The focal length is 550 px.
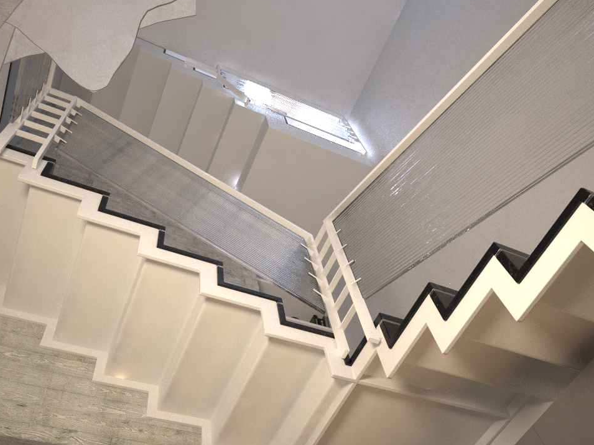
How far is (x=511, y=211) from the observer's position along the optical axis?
10.3 ft

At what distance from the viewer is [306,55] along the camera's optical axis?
5667 mm

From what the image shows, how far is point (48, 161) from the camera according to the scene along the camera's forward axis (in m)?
2.79

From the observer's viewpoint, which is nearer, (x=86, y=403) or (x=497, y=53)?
(x=497, y=53)

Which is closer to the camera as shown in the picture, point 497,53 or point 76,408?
point 497,53

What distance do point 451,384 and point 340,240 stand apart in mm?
880

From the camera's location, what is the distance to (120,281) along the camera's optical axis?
2.78m

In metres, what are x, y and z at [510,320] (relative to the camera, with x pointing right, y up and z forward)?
(0.74, -0.34, 1.89)

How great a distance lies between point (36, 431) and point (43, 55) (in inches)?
76.1

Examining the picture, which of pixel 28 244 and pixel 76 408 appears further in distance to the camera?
pixel 28 244

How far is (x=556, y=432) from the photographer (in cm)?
196

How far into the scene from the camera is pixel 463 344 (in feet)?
7.06

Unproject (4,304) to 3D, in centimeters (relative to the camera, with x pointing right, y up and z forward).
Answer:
(-157, -44, 295)

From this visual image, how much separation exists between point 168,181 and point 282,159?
1.93 m

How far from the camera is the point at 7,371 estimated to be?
264cm

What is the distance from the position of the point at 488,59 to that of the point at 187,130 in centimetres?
350

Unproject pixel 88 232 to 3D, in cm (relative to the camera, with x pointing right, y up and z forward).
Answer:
(-99, -5, 263)

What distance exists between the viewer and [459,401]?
253 cm

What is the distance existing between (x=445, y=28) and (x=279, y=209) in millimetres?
2073

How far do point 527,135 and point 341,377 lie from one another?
122cm

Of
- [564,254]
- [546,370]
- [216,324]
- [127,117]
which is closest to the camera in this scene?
[564,254]

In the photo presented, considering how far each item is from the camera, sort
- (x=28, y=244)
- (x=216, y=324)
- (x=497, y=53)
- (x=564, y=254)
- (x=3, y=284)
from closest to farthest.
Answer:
1. (x=564, y=254)
2. (x=497, y=53)
3. (x=216, y=324)
4. (x=28, y=244)
5. (x=3, y=284)

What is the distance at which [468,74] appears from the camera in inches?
84.5
